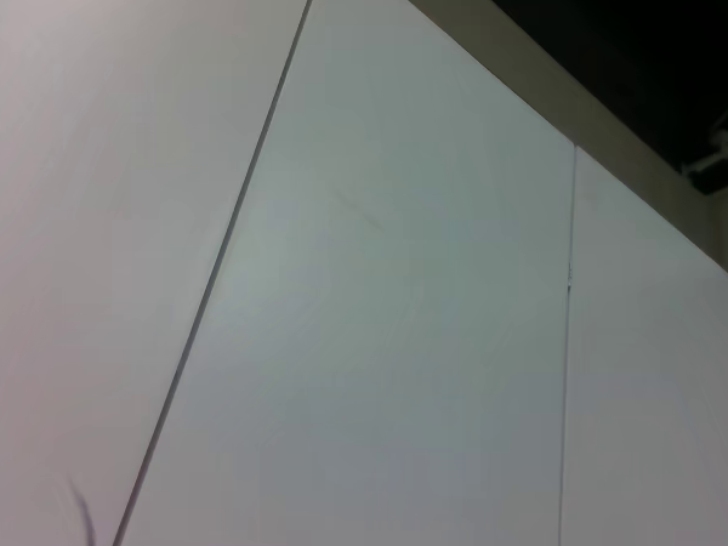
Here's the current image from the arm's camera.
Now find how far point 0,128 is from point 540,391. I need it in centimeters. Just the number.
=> 52.4
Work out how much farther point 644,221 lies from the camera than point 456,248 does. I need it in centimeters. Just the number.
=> 25.4
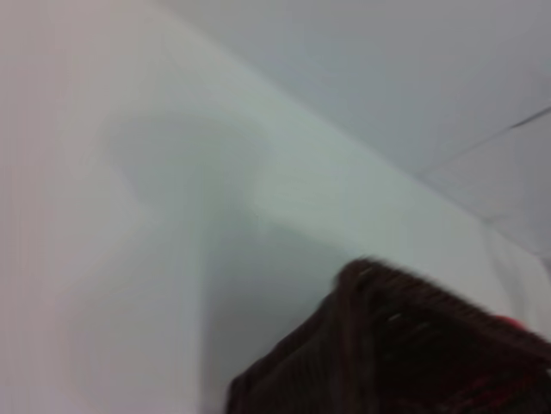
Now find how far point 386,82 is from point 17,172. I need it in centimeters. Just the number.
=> 29.5
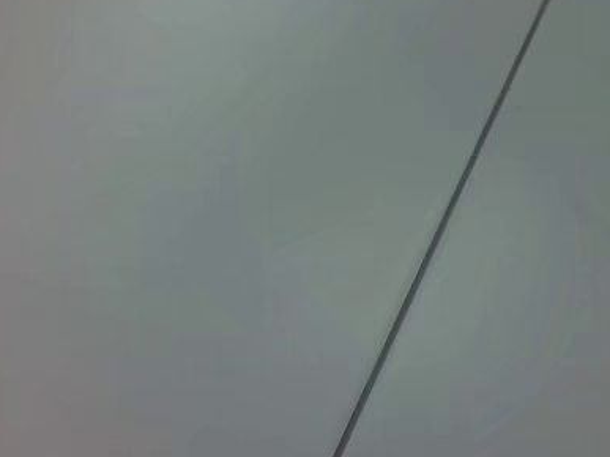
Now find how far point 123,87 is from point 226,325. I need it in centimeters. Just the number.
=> 15.1
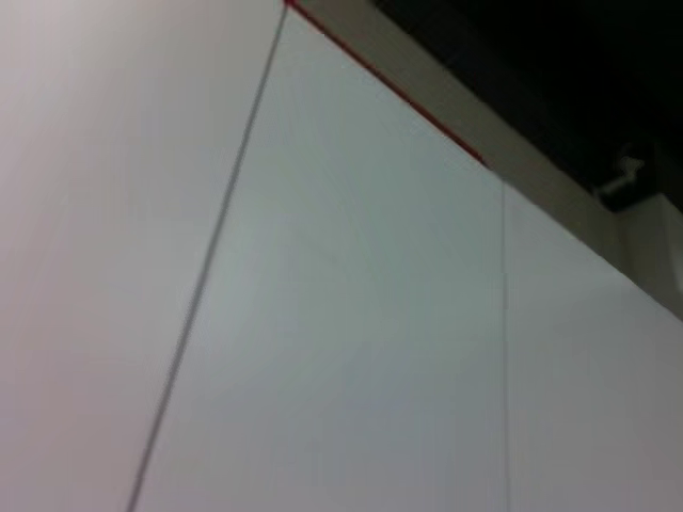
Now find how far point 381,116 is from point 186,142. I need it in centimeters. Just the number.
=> 28.2
